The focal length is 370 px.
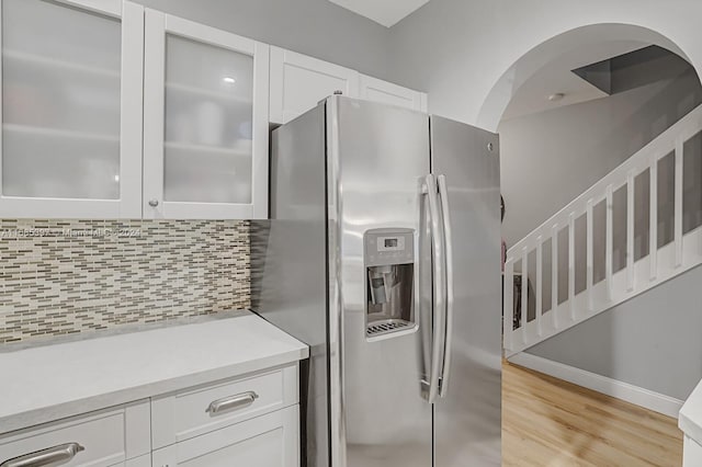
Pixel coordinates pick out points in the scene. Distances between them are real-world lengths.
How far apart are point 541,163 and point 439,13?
2474 mm

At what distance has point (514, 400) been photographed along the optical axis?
110 inches

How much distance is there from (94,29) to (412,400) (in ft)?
5.77

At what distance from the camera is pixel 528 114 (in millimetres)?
4156

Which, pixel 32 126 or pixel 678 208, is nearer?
pixel 32 126

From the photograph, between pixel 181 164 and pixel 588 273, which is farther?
pixel 588 273

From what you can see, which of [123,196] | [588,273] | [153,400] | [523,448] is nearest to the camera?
[153,400]

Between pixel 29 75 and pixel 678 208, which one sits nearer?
pixel 29 75

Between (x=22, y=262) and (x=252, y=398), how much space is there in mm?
1041

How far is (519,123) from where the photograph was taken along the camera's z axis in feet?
14.1

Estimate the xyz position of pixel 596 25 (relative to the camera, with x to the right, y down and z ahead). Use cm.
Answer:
(105, -89, 158)

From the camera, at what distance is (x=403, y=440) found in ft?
4.45

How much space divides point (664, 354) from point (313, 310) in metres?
2.70

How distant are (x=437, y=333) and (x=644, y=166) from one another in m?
2.40

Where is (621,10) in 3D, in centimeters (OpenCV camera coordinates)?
(112, -93, 153)

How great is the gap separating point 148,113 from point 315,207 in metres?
0.72

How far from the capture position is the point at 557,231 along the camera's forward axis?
3221 millimetres

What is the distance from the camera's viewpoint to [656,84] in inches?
123

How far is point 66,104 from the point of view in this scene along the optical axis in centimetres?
126

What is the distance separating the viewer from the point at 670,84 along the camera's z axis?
305 cm

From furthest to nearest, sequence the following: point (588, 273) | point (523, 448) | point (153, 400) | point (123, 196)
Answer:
point (588, 273), point (523, 448), point (123, 196), point (153, 400)

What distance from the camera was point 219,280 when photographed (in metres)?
1.90

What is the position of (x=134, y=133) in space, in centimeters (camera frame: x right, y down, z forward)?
(-79, -37, 135)
